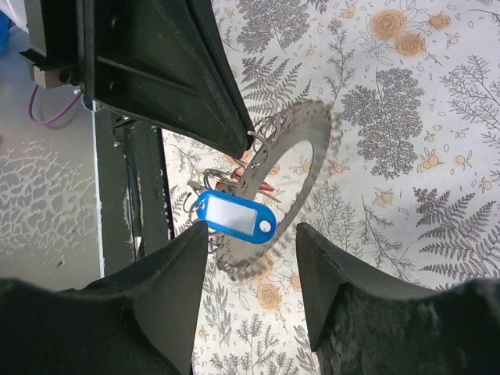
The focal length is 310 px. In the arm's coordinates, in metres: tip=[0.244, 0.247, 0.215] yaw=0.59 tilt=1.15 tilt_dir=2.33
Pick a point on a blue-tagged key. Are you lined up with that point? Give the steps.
Blue-tagged key: at (237, 216)
Spot straight below the gripper: (257, 231)
Gap right in the image ~ -0.010 m
Gap up in the image ~ 0.008 m
Image right, in the arm's axes = (cos(yaw), sin(yaw)) = (cos(0.59), sin(0.59)) = (0.831, 0.556)
Image up, in the arm's axes = (-sin(yaw), cos(yaw)) = (-0.556, 0.831)
Move = gap right * image right + gap up * image up = -0.010 * (0.831, 0.556) + 0.008 * (-0.556, 0.831) = (-0.013, 0.001) m
Goal = tip + move = (0.244, 0.247) + (-0.013, 0.001) = (0.231, 0.248) m
Distance to move = sqrt((-0.013)**2 + 0.001**2) = 0.013 m
Lined up (within 0.02 m)? 0.013 < 0.02, so yes
